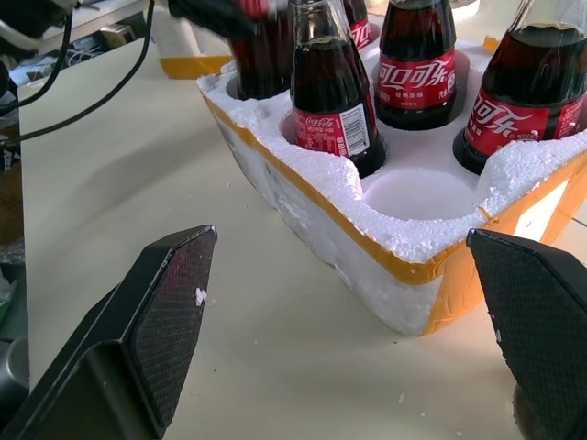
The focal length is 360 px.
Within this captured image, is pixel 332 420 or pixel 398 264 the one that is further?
pixel 332 420

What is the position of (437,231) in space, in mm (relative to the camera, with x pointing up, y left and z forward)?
(-5, -62, 150)

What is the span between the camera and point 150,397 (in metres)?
0.062

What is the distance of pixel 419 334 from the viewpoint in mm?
206

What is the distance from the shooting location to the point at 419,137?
0.783 feet

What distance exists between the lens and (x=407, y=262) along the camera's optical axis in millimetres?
143

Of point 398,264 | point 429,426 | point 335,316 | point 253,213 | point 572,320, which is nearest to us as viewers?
point 572,320

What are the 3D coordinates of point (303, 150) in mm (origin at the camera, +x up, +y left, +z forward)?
(40, -8, 210)

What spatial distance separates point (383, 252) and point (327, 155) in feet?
0.244

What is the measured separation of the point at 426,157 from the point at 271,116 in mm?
103

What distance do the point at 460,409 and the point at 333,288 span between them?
103mm

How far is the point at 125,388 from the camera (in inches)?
2.37

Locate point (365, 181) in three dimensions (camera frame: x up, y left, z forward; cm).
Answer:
(2.4, -4.6, 22.2)

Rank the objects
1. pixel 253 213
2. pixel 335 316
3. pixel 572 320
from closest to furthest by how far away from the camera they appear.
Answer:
pixel 572 320 < pixel 335 316 < pixel 253 213

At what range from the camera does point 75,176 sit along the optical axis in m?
0.444

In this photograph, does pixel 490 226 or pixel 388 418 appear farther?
pixel 388 418

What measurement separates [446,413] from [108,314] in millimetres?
194

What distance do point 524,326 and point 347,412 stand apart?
153mm

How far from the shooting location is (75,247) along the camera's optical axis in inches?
13.94

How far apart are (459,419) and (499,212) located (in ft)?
0.375

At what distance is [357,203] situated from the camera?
6.75 inches

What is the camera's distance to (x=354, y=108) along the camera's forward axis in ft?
0.673

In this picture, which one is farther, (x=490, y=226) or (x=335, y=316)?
(x=335, y=316)
